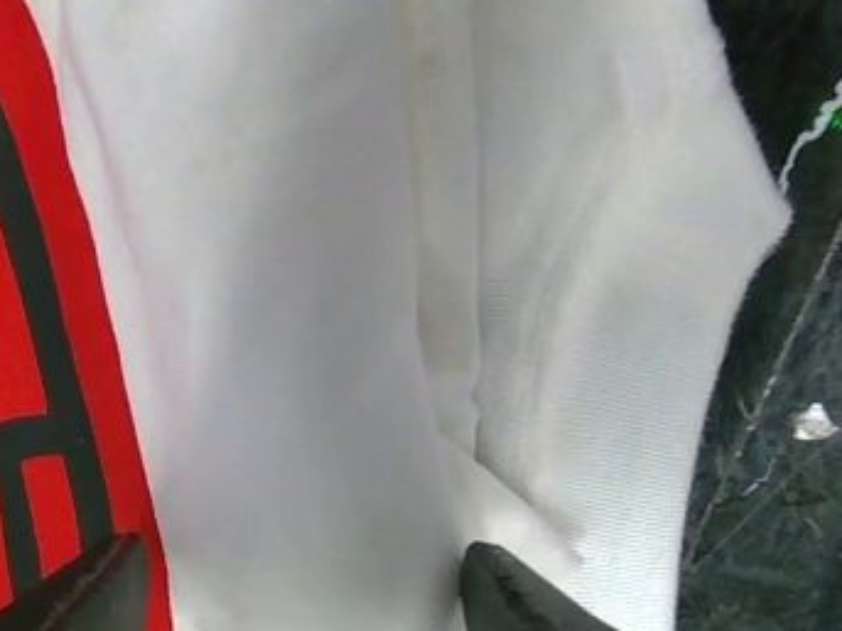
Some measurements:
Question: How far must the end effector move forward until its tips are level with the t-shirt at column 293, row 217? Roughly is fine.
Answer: 3 centimetres from the fingertips.

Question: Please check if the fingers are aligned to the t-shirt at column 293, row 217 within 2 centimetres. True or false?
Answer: false

